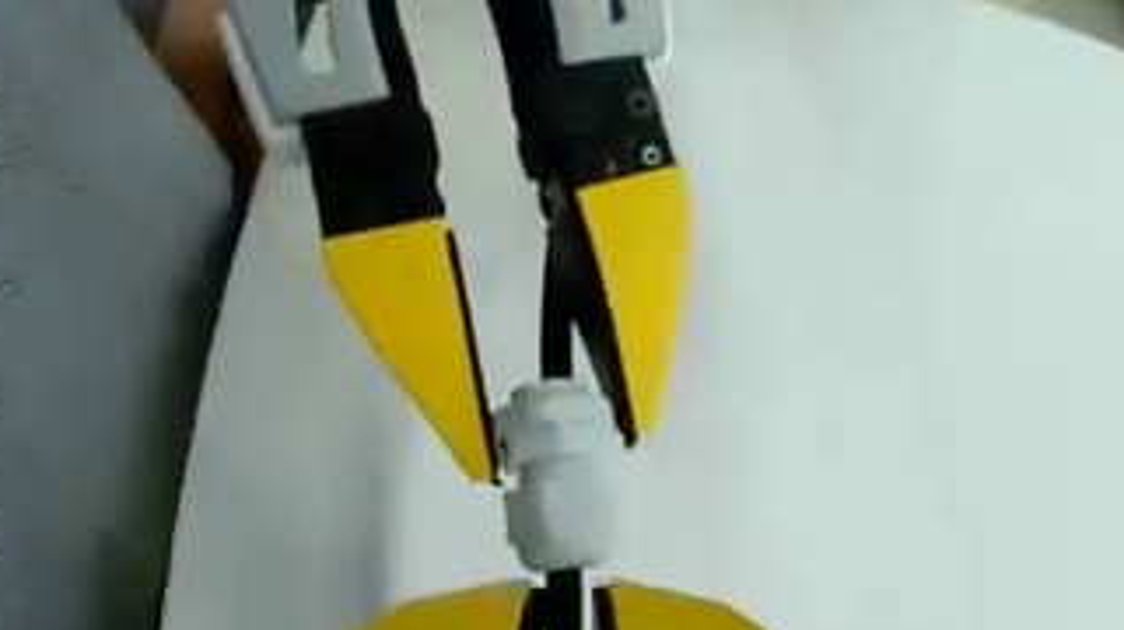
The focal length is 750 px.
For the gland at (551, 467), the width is 2.0 cm.
